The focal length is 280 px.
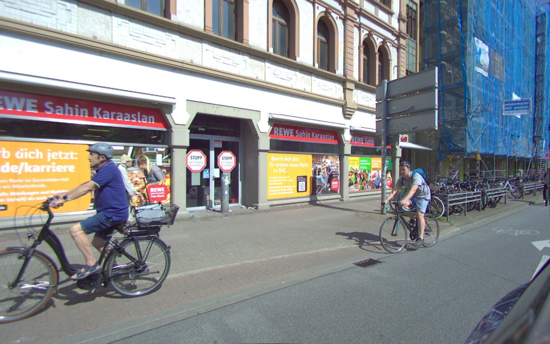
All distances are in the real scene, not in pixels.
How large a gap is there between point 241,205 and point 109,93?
17.8 ft

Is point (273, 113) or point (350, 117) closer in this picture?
point (273, 113)

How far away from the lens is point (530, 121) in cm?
2675

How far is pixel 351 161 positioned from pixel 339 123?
210 cm

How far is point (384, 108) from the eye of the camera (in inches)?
369

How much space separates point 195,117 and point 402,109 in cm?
673

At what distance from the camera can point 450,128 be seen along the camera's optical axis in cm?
2002

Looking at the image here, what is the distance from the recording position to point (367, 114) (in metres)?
13.6

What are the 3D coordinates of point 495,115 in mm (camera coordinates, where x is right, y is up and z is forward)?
(15773, 3638, 20020)

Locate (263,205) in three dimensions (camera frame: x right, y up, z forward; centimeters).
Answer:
(-28, -119, 966)

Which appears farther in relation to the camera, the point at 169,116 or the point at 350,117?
the point at 350,117

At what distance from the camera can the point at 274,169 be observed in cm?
1039

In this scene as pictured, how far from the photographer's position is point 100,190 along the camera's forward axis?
2995 mm

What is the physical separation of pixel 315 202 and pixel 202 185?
456cm

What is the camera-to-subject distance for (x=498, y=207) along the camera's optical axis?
11246 millimetres

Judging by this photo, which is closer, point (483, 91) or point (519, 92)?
point (483, 91)

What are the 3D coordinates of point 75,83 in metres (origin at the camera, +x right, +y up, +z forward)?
(-4.31, 1.79, 6.25)

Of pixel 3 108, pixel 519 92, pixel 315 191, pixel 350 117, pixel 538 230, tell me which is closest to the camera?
pixel 3 108

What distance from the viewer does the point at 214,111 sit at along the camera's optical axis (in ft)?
28.1

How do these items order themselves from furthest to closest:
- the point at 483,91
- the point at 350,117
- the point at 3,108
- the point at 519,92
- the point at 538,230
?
1. the point at 519,92
2. the point at 483,91
3. the point at 350,117
4. the point at 538,230
5. the point at 3,108

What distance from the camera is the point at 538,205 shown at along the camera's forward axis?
41.4 ft

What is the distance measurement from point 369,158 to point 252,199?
711 cm

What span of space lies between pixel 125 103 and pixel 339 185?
8.99 meters
